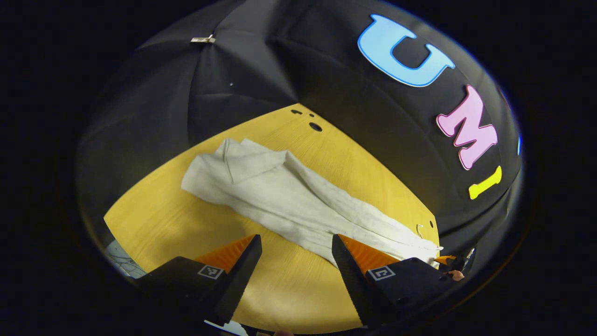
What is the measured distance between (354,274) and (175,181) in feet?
0.793

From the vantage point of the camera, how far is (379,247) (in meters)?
0.236

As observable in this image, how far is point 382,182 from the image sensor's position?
45.5 cm

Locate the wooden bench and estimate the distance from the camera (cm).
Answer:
(186,224), 13.6 cm

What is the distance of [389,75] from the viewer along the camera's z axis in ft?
1.079

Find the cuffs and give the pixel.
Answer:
[219,163]

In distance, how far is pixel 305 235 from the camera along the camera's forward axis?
0.202 meters

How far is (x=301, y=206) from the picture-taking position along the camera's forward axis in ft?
0.770

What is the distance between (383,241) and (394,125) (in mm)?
477

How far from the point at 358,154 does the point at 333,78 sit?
1.128 ft

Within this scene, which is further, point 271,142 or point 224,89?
point 224,89

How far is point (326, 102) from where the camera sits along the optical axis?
55.0cm

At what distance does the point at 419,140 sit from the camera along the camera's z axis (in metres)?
0.440

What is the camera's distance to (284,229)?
7.71 inches

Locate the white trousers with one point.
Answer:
(298, 200)

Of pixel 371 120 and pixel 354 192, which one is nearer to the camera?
pixel 354 192

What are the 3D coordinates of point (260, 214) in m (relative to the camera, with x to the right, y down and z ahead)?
(-0.053, 0.070, 0.196)

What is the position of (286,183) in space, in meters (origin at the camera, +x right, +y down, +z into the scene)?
(-0.019, 0.024, 0.253)

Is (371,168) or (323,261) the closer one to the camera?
(323,261)

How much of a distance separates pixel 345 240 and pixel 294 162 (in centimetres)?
18.8
